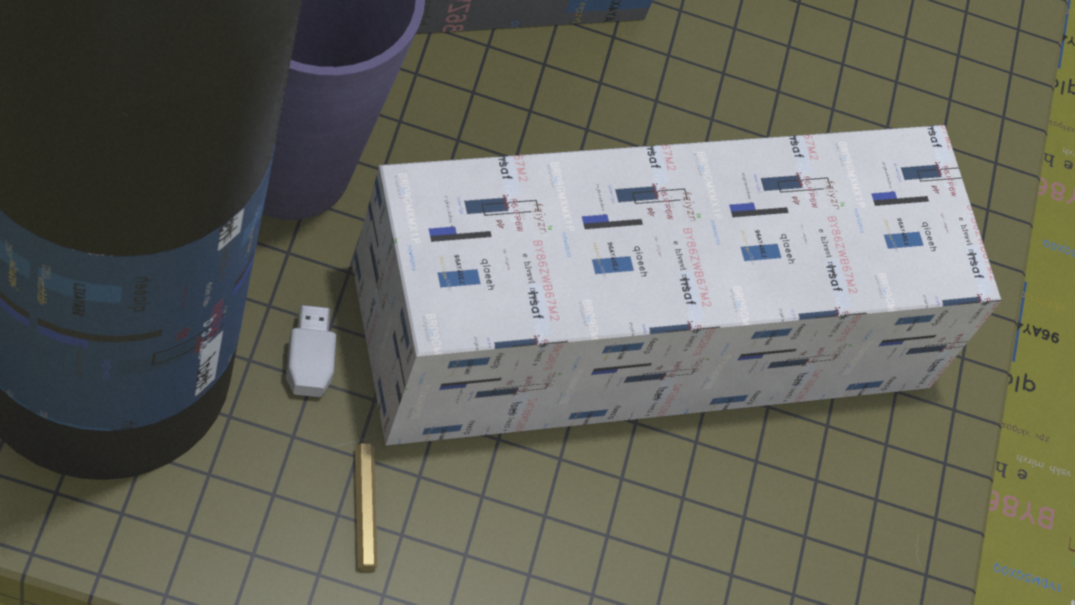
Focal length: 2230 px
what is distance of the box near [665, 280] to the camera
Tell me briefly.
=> That's 736 mm.
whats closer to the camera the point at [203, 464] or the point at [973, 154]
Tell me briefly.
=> The point at [203, 464] is in front.
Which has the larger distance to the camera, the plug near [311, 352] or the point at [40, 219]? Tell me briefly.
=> The plug near [311, 352], by depth.
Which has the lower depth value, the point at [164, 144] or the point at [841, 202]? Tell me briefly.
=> The point at [164, 144] is the nearer one.
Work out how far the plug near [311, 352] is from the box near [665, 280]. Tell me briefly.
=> Around 125 mm.
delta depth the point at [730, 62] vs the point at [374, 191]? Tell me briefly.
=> The point at [730, 62] is farther by 126 mm.
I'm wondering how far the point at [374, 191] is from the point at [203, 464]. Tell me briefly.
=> About 108 mm, straight-line.
